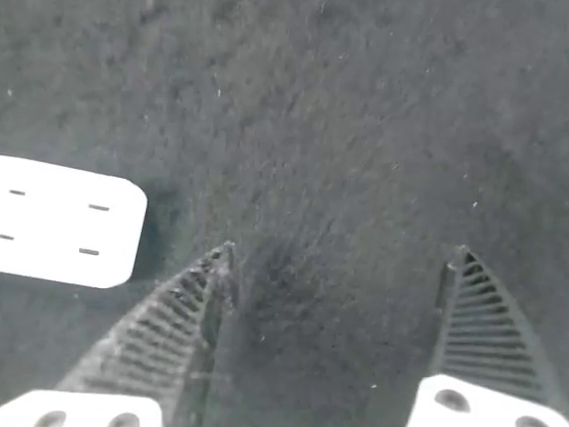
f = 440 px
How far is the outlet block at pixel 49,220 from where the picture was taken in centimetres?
12.0 centimetres
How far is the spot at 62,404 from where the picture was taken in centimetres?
7.4 centimetres
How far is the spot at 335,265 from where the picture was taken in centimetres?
14.7 centimetres
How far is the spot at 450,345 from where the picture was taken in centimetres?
9.3 centimetres
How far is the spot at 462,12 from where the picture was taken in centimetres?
16.4 centimetres
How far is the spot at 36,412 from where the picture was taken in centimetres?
7.3 centimetres
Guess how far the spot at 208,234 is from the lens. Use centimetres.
14.2 centimetres
